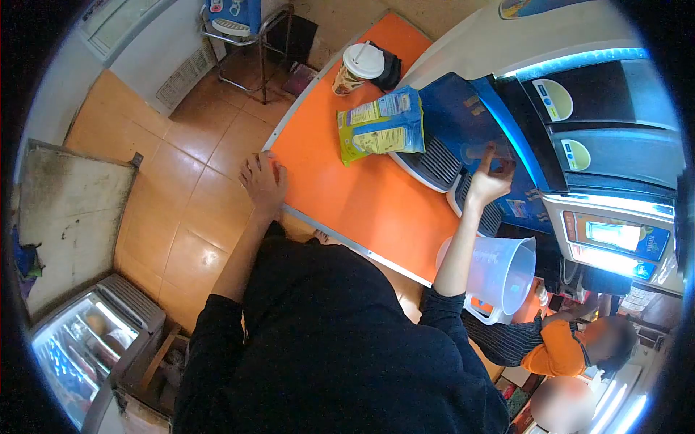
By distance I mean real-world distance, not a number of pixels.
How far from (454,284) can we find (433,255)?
0.266 meters

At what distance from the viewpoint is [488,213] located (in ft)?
2.052

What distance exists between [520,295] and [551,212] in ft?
1.054

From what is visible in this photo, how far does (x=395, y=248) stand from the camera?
0.610 metres

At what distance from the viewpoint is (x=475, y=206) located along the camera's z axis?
0.371m

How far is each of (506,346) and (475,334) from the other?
0.205 metres

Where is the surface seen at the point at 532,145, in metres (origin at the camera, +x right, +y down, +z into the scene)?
(0.264, -0.116, 0.228)

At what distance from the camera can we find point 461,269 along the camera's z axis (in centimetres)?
38.9

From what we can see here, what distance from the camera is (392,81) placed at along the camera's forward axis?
544 millimetres

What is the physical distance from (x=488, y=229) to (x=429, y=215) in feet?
0.745

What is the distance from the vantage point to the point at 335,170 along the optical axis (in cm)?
53.5

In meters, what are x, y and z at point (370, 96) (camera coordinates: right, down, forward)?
(0.052, -0.345, 0.526)

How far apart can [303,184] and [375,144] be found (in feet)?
0.639

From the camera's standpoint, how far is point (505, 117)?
0.227m

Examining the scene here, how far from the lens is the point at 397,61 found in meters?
0.533

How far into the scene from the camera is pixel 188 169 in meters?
1.033

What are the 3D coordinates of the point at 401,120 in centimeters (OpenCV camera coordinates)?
(10.0, -20.8, 40.0)

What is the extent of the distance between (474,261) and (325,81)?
0.614m
